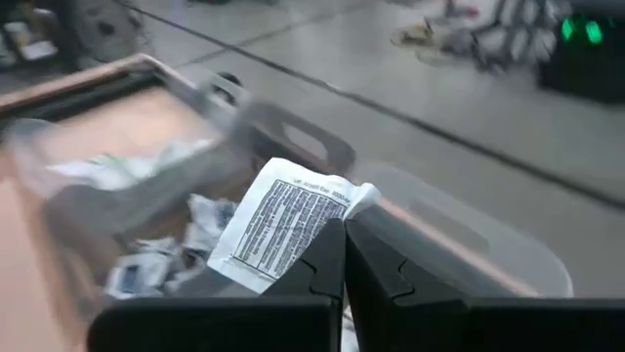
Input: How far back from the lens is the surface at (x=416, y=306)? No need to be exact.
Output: Approximately 2 in.
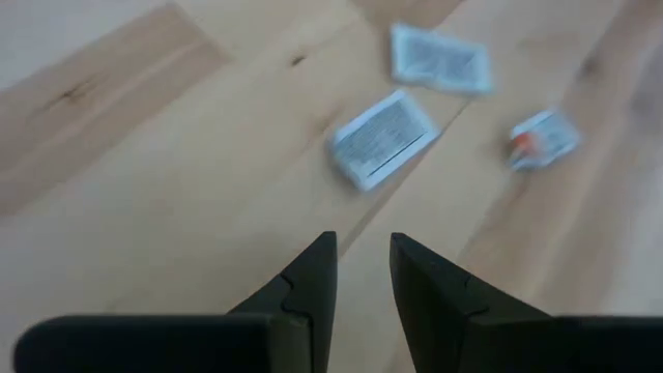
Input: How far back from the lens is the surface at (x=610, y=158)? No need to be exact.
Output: Approximately 8 in.
